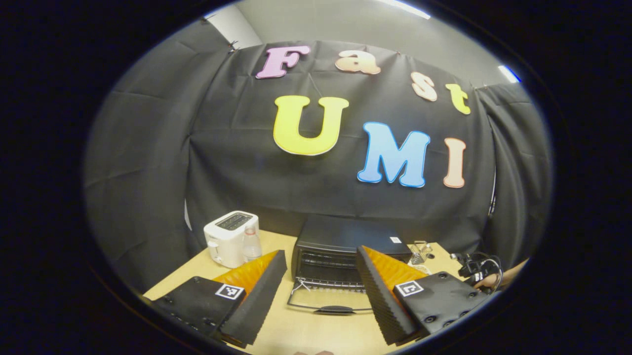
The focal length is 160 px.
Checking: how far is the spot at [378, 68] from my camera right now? roughly 64.2 cm
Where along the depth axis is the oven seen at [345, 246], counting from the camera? roughly 39.1 cm
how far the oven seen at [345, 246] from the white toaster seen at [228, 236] roughly 35.6 cm
